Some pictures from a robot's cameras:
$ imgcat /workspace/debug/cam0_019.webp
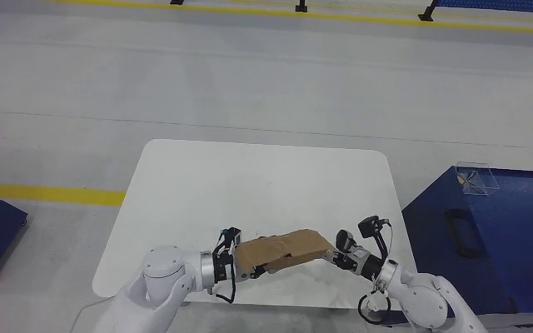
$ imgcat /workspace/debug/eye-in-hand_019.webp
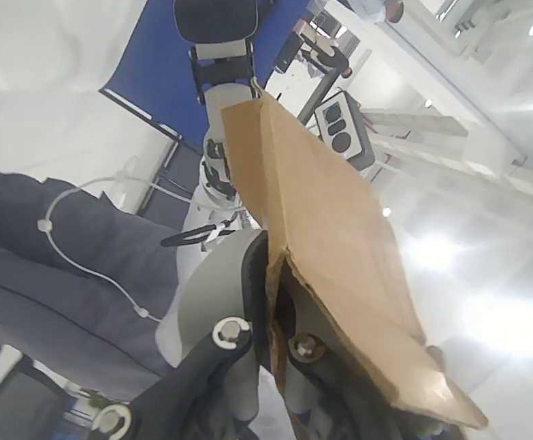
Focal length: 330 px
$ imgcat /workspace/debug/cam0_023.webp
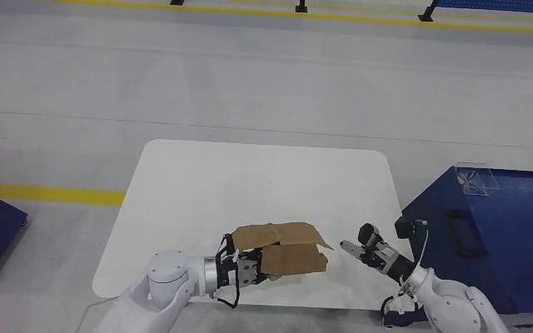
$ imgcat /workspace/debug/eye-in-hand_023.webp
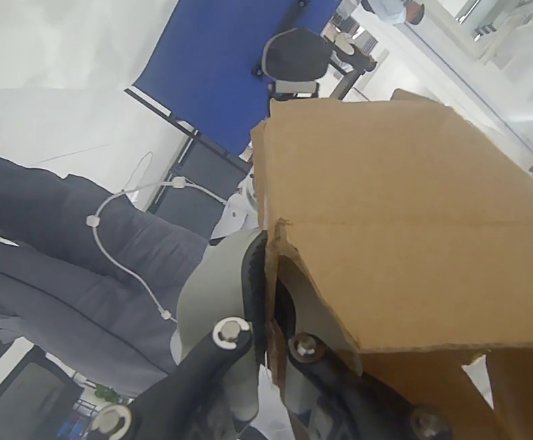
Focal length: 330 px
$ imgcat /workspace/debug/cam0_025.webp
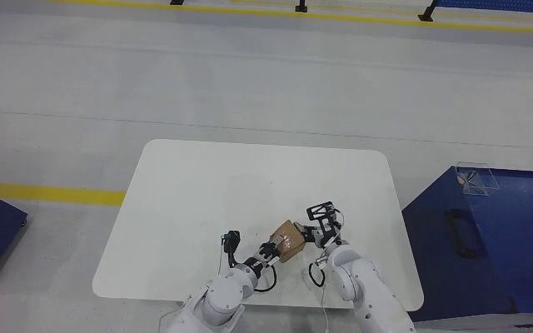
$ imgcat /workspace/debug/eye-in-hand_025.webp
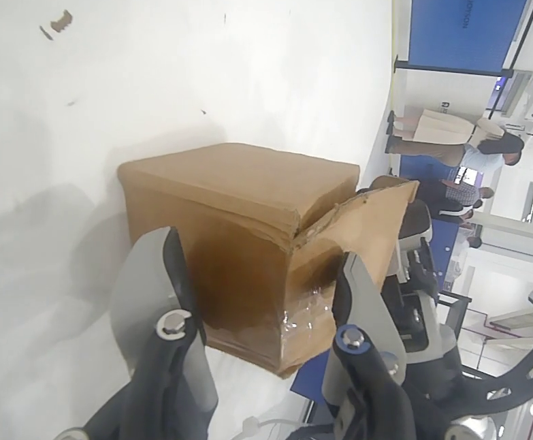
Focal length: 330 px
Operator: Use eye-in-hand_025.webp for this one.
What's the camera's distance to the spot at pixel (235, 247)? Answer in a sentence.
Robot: The camera is 0.12 m from the spot at pixel (235, 247).
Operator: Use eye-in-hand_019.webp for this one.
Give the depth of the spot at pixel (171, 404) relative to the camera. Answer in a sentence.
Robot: Its depth is about 0.07 m.
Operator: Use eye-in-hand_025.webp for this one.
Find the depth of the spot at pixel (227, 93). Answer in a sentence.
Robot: That's 0.19 m.
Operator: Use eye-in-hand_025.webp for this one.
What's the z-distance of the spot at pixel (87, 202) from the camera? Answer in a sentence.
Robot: The spot at pixel (87, 202) sits about 0.13 m away.
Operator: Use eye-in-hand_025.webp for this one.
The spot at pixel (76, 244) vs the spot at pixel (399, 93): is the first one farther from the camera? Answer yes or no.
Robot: No.
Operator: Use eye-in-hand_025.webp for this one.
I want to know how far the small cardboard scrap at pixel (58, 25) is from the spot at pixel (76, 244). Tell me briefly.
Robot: About 0.07 m apart.
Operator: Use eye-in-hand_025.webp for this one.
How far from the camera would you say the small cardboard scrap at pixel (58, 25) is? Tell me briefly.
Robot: Looks like 0.11 m.
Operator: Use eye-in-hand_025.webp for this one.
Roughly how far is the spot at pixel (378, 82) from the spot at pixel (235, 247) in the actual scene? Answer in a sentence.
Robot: The distance is about 0.51 m.
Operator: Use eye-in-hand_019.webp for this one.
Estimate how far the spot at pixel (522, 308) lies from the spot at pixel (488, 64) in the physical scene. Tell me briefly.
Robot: ~4.06 m
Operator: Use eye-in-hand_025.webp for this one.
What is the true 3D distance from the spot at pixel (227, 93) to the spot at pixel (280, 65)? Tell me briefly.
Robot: Roughly 0.07 m.
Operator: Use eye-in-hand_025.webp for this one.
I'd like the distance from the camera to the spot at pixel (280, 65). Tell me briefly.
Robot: 0.24 m or so.
